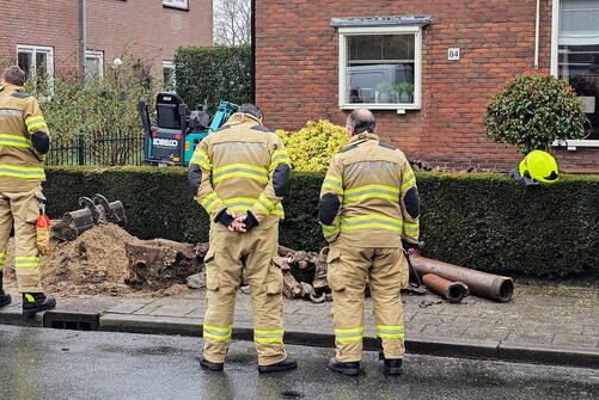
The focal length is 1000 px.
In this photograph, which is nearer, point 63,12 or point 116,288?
point 116,288

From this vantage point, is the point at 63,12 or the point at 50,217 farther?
the point at 63,12

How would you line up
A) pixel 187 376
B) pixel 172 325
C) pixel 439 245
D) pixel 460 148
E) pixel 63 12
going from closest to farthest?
pixel 187 376, pixel 172 325, pixel 439 245, pixel 460 148, pixel 63 12

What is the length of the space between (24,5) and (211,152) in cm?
1682

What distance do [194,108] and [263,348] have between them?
14.9m

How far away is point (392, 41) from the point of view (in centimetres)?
1390

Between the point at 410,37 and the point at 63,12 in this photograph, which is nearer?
the point at 410,37

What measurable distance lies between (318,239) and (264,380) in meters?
3.27

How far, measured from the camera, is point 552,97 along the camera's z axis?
10.7 m

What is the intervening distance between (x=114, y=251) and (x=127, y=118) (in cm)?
807

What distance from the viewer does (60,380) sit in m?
6.57

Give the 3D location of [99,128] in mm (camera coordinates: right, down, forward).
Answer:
(-3365, -1208, 16675)

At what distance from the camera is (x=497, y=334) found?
24.9 feet

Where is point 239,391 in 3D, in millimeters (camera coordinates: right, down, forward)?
(-380, 1213, 6351)

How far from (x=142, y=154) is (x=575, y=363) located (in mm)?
9683

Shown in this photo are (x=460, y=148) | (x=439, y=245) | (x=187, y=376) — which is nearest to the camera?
(x=187, y=376)

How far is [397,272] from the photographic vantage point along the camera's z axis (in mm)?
6897

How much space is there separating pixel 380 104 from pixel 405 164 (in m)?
7.16

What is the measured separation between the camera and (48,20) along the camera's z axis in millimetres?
22917

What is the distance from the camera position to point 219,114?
559 inches

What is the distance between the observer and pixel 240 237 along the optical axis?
22.3 ft

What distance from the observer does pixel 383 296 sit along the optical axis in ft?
22.6

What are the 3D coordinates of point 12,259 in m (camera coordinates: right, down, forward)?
(-2.93, 0.61, 10.11)
